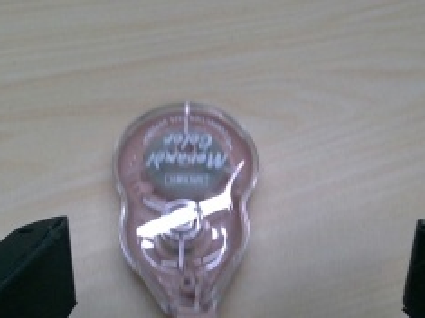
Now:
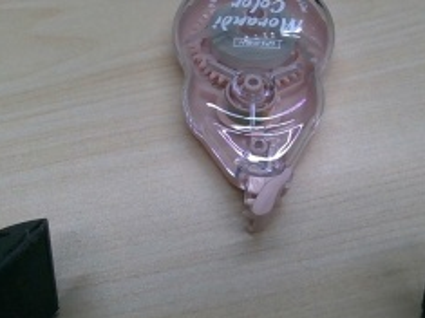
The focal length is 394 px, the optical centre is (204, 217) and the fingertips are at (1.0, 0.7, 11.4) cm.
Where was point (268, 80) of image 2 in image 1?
[198, 212]
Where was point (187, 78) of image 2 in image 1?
[124, 210]
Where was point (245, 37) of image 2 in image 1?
[175, 173]
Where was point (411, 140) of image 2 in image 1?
[330, 258]
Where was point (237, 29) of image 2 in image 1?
[169, 166]
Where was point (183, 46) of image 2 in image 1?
[122, 176]
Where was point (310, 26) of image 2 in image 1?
[235, 157]
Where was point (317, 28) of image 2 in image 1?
[241, 158]
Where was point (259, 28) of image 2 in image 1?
[188, 163]
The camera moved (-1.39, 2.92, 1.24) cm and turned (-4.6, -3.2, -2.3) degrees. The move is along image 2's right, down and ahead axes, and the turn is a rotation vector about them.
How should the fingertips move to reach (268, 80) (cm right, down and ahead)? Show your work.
Match in image 1: (198, 212)
Lens distortion: small
With the camera's turn undone = (198, 212) rotated by (4.6, 3.2, 2.3) degrees = (221, 180)
Shift in y = 180 - 80 = 100 px
Pixels from centre = 180 - 217 = -37 px
Depth = (focal length × move down - pixels from centre × move ahead) / shift = (394 × 2.92 - (-37) × 1.24) / 100 = (1150.48 - (-45.88)) / 100 = 1196.36 / 100 = 12.0 cm
Right of the camera = (x - centre x) × depth / focal length = (268 - 204) × 12.0 / 394 = 1.9 cm
Down from the camera = (y - centre y) × depth / focal length = (80 - 217) × 12.0 / 394 = -4.2 cm
Offset = (right, down, depth) - fingertips = (1.9, -4.2, 12.0) - (1.0, 0.7, 11.4) = (0.9, -4.9, 0.6) cm
If I closed now, would that point be between the fingertips? no
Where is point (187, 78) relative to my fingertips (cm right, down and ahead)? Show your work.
Match in image 1: (124, 210)
Lens distortion: small
With the camera's turn undone = (124, 210) rotated by (4.6, 3.2, 2.3) degrees = (147, 176)
Shift in y = 176 - 78 = 98 px
Pixels from centre = 176 - 217 = -41 px
Depth = (focal length × move down - pixels from centre × move ahead) / shift = (394 × 2.92 - (-41) × 1.24) / 98 = (1150.48 - (-50.84)) / 98 = 1201.32 / 98 = 12.3 cm
Right of the camera = (x - centre x) × depth / focal length = (187 - 204) × 12.3 / 394 = -0.5 cm
Down from the camera = (y - centre y) × depth / focal length = (78 - 217) × 12.3 / 394 = -4.3 cm
Offset = (right, down, depth) - fingertips = (-0.5, -4.3, 12.3) - (1.0, 0.7, 11.4) = (-1.5, -5.0, 0.9) cm
If I closed now, would that point be between the fingertips? no
